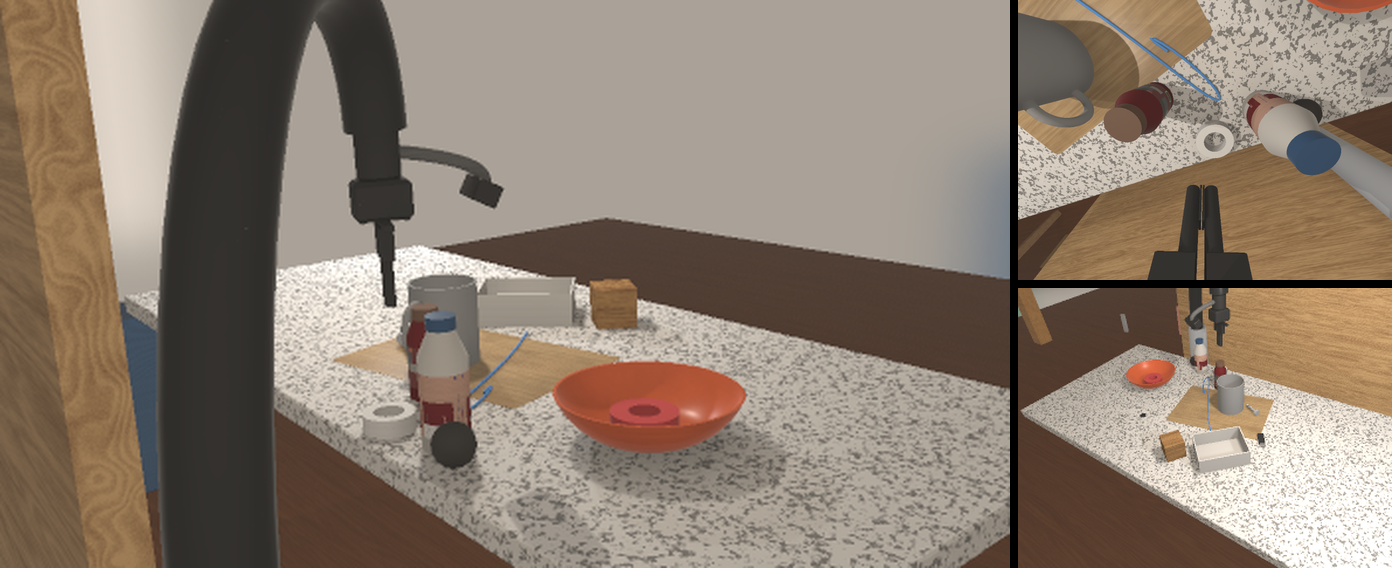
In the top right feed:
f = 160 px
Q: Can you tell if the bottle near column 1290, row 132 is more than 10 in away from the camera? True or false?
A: false
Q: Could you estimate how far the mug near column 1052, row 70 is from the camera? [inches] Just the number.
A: 5.8
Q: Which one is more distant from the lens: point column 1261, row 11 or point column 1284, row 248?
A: point column 1284, row 248
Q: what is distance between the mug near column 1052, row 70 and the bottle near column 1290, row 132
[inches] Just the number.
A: 8.6
